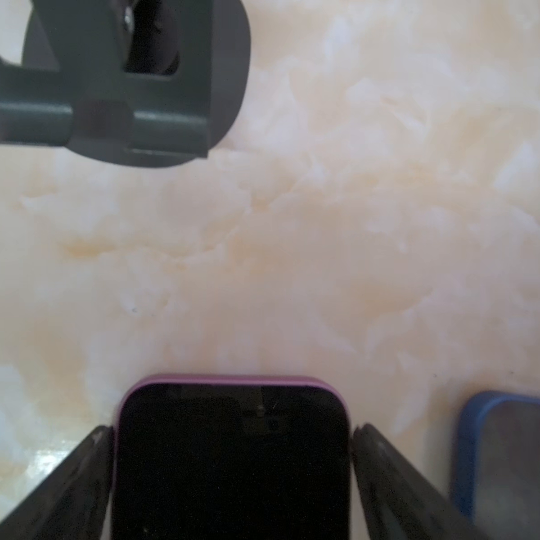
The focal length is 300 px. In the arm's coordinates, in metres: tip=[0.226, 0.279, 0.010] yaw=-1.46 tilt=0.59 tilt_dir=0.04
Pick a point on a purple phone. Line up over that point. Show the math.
Purple phone: at (233, 448)
Where the gripper would land: (233, 444)
Gap right in the picture ≈ 0.000 m
Gap up in the picture ≈ 0.000 m
Picture right, in the arm's axes = (cos(yaw), sin(yaw)) = (cos(-1.46), sin(-1.46)) = (0.111, -0.994)
Picture up, in the arm's axes = (-sin(yaw), cos(yaw)) = (0.994, 0.111)
Move = gap right × picture right + gap up × picture up = 0.000 × (0.111, -0.994) + 0.000 × (0.994, 0.111) = (0.000, 0.000) m
New position = tip + move = (0.226, 0.279) + (0.000, 0.000) = (0.226, 0.279) m
Length of the move = √(0.000² + 0.000²) = 0.000 m
Lined up before the move (within 0.02 m)? 0.000 < 0.02, so yes
